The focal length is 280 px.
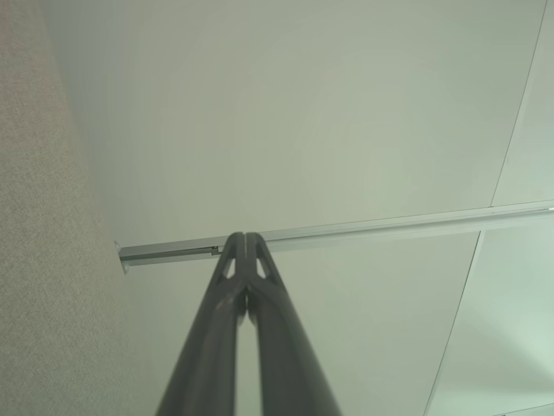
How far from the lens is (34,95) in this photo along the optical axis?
228 millimetres

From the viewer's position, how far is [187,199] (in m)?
0.662

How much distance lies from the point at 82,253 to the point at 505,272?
113.3 cm

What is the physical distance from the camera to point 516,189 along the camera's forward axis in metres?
0.826

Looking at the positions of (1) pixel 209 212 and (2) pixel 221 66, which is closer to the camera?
(2) pixel 221 66

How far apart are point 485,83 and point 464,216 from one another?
34.4 centimetres

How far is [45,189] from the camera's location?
0.742ft

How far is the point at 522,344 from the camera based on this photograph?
1077mm

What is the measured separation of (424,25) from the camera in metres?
0.623

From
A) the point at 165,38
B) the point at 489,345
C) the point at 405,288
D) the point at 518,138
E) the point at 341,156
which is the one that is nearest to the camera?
the point at 165,38

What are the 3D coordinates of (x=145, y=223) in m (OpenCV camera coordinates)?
(-0.321, 0.037, 0.660)

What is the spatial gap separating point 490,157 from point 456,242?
255 mm

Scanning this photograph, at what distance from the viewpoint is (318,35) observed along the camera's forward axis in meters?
0.592

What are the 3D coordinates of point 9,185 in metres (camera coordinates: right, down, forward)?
(-0.196, -0.017, 0.184)

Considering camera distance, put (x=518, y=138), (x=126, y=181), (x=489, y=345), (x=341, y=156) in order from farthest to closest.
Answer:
(x=489, y=345), (x=518, y=138), (x=341, y=156), (x=126, y=181)

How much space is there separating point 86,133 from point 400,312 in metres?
1.012

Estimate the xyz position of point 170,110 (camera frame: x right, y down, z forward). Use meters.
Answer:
(-0.225, -0.206, 0.583)

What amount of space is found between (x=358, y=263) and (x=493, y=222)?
39.4 cm

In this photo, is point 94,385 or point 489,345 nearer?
point 94,385

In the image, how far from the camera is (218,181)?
0.662 meters

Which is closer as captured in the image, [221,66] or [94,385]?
[94,385]

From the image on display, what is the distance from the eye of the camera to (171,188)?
642 millimetres

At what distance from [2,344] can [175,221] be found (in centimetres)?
52.5
